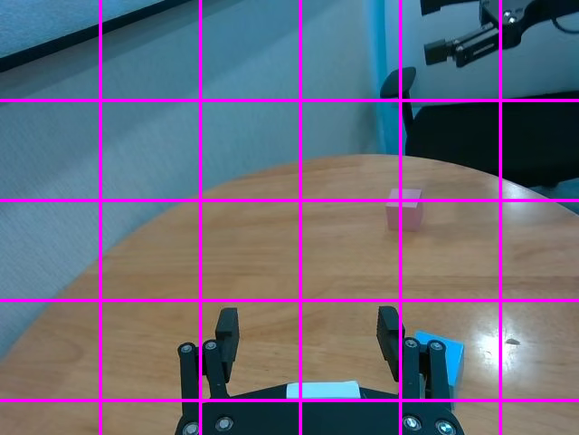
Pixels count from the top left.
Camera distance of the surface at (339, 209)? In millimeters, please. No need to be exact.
418
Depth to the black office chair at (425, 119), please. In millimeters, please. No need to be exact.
1226
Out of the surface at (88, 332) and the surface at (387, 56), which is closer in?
surface at (88, 332)
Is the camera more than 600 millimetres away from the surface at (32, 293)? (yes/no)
no
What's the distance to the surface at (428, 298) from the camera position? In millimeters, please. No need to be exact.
291
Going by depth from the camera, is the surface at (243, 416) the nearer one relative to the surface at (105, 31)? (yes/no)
yes
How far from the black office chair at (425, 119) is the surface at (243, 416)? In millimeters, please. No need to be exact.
1300
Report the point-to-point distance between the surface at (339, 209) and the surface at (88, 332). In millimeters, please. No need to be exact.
308
